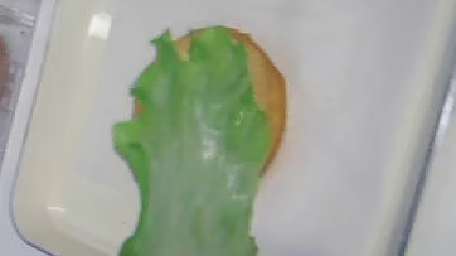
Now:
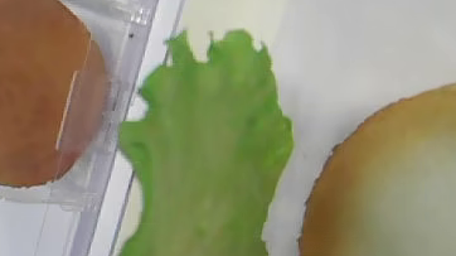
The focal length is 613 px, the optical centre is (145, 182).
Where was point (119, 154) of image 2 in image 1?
[15, 110]
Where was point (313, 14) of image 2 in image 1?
[129, 9]
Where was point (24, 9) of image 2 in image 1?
out of view
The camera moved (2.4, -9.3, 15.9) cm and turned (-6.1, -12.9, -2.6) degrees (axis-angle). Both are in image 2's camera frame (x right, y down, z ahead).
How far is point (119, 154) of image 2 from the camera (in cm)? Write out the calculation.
Same point in image 1: (15, 110)
Lens distortion: small
Without the rotation = (15, 110) rotated by (6.1, 12.9, 2.6) degrees = (159, 42)
Parallax in y = 42 - 154 = -112 px
Pixels from centre = 42 - 182 = -140 px
Depth = (focal length · move down - pixels from centre · move ahead) / parallax = (613 · (-9.3) - (-140) · 15.9) / (-112) = (-5700.9 - (-2226)) / (-112) = -3474.9 / (-112) = 31.0 cm
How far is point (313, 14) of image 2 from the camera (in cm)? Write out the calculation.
Same point in image 1: (129, 9)
Lens distortion: small
Without the rotation = (129, 9) rotated by (6.1, 12.9, 2.6) degrees = (281, -66)
Parallax in y = -66 - 14 = -80 px
Pixels from centre = -66 - 182 = -248 px
Depth = (focal length · move down - pixels from centre · move ahead) / parallax = (613 · (-9.3) - (-248) · 15.9) / (-80) = (-5700.9 - (-3943.2)) / (-80) = -1757.7 / (-80) = 22.0 cm
